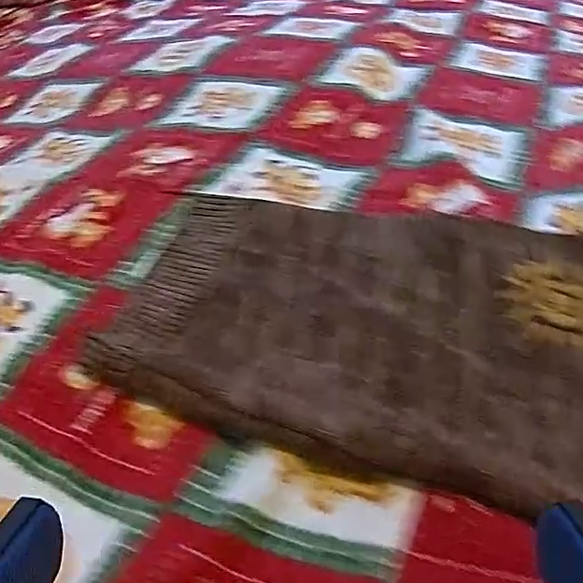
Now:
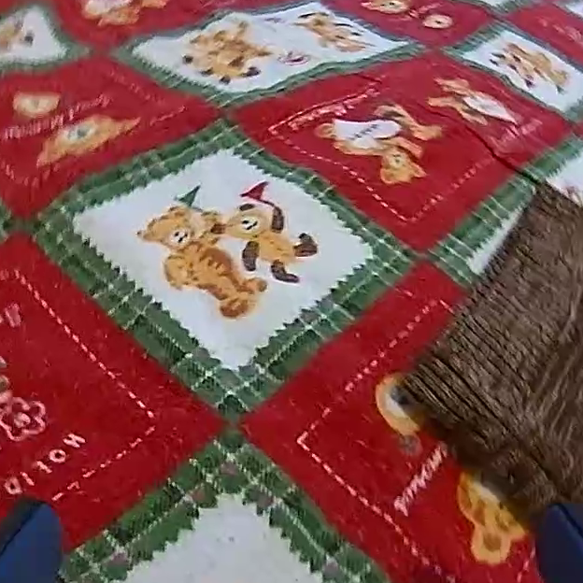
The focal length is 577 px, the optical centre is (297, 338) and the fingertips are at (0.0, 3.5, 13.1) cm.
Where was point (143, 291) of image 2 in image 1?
out of view
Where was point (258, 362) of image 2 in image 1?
out of view
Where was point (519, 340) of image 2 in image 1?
[162, 307]
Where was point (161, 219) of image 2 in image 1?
out of view
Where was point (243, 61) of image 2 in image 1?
out of view
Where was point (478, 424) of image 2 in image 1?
[122, 366]
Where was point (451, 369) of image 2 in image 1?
[99, 342]
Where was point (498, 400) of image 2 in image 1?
[137, 348]
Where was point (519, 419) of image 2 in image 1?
[156, 355]
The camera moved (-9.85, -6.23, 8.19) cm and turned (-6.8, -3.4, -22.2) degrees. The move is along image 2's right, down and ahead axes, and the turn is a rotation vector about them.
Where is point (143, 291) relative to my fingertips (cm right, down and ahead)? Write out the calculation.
Same point in image 1: out of view, so can't triangulate
Estimated depth ~ 15.6 cm
Right of the camera = (x - centre x) * depth / focal length = (143 - 297) * 15.6 / 577 = -4.2 cm
Down from the camera = (y - centre y) * depth / focal length = (291 - 338) * 15.6 / 577 = -1.3 cm
Offset = (right, down, depth) - fingertips = (-4.2, -1.3, 15.6) - (0.0, 3.5, 13.1) = (-4.2, -4.8, 2.5) cm
Between the fingers? no
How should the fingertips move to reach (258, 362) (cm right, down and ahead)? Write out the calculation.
Same point in image 1: out of view, so can't triangulate
Estimated depth ~ 15.0 cm
Right of the camera = (x - centre x) * depth / focal length = (258 - 297) * 15.0 / 577 = -1.0 cm
Down from the camera = (y - centre y) * depth / focal length = (362 - 338) * 15.0 / 577 = 0.6 cm
Offset = (right, down, depth) - fingertips = (-1.0, 0.6, 15.0) - (0.0, 3.5, 13.1) = (-1.0, -2.9, 1.9) cm
Between the fingers? no
